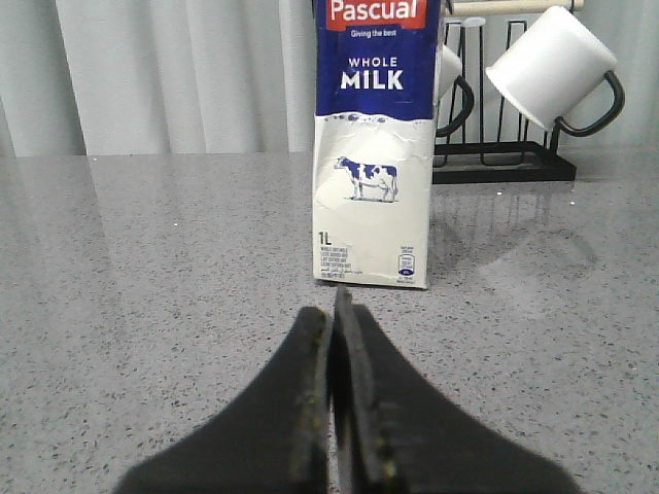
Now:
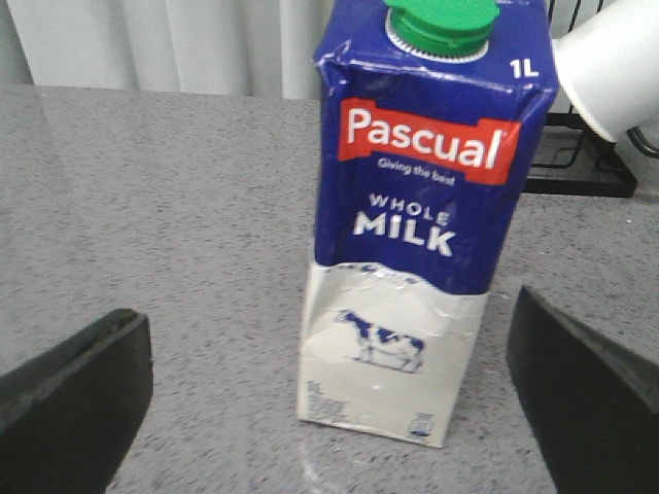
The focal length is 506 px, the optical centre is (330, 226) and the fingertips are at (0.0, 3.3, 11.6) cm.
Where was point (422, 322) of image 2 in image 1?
[392, 151]
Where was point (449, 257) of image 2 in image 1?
[401, 90]
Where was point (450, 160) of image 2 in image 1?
[391, 17]
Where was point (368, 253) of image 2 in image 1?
[351, 104]
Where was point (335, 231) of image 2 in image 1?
[328, 87]
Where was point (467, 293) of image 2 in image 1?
[418, 118]
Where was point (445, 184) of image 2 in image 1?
[391, 36]
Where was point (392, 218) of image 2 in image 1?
[364, 73]
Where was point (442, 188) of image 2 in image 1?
[390, 40]
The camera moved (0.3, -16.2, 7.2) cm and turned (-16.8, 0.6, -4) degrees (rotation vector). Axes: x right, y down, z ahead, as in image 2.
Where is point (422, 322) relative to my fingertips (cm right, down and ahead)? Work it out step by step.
Match in image 1: (392, 151)
Lens distortion: small
Without the rotation = (392, 151) rotated by (16.8, -0.6, 4) degrees = (403, -7)
Parallax in y = -7 - 322 = -329 px
Pixels from centre = -7 - 226 = -233 px
Depth = (focal length * move down - pixels from centre * move ahead) / parallax = (506 * (-16.2) - (-233) * 7.2) / (-329) = (-8197.2 - (-1677.6)) / (-329) = -6519.6 / (-329) = 19.8 cm
Right of the camera = (x - centre x) * depth / focal length = (422 - 330) * 19.8 / 506 = 3.6 cm
Down from the camera = (y - centre y) * depth / focal length = (322 - 226) * 19.8 / 506 = 3.8 cm
Offset = (right, down, depth) - fingertips = (3.6, 3.8, 19.8) - (0.0, 3.3, 11.6) = (3.6, 0.5, 8.2) cm
Between the fingers? no
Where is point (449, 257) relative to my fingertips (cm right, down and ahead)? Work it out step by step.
Match in image 1: (401, 90)
Lens distortion: small
Without the rotation = (401, 90) rotated by (16.8, -0.6, 4) degrees = (421, -81)
Parallax in y = -81 - 257 = -338 px
Pixels from centre = -81 - 226 = -307 px
Depth = (focal length * move down - pixels from centre * move ahead) / parallax = (506 * (-16.2) - (-307) * 7.2) / (-338) = (-8197.2 - (-2210.4)) / (-338) = -5986.8 / (-338) = 17.7 cm
Right of the camera = (x - centre x) * depth / focal length = (449 - 330) * 17.7 / 506 = 4.2 cm
Down from the camera = (y - centre y) * depth / focal length = (257 - 226) * 17.7 / 506 = 1.1 cm
Offset = (right, down, depth) - fingertips = (4.2, 1.1, 17.7) - (0.0, 3.3, 11.6) = (4.2, -2.2, 6.1) cm
Between the fingers? no
